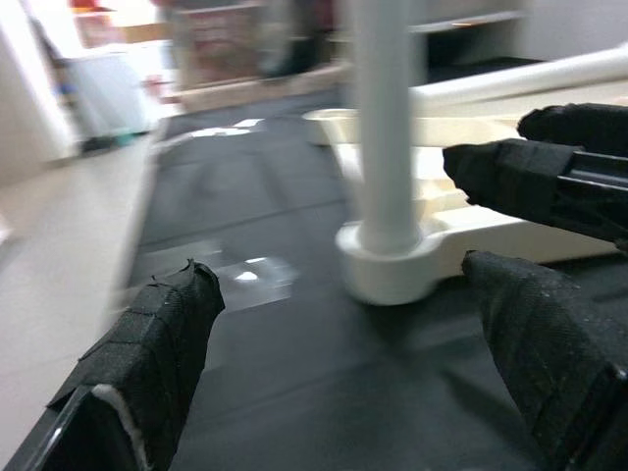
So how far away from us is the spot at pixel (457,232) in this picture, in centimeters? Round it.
24 centimeters
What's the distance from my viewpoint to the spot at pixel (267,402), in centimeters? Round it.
19 centimeters
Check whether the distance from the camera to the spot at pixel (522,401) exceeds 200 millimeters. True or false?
false
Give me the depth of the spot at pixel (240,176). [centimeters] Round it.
47 centimeters
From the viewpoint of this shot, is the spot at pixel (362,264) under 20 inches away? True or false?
true
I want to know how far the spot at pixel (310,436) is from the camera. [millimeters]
176 millimeters
